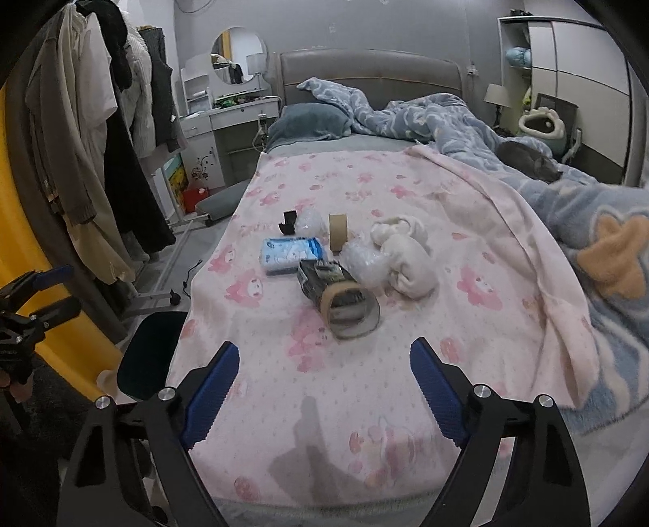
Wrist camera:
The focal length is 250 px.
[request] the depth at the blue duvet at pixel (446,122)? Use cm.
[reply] Its depth is about 61.9 centimetres.
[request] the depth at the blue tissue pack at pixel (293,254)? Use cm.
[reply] Its depth is about 30.0 centimetres.
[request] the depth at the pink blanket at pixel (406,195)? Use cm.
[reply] Its depth is about 44.1 centimetres.
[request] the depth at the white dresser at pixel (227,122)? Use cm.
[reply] Its depth is about 138.6 centimetres.
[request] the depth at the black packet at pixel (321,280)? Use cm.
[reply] Its depth is about 23.7 centimetres.
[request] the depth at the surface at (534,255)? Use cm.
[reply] Its depth is about 22.2 centimetres.
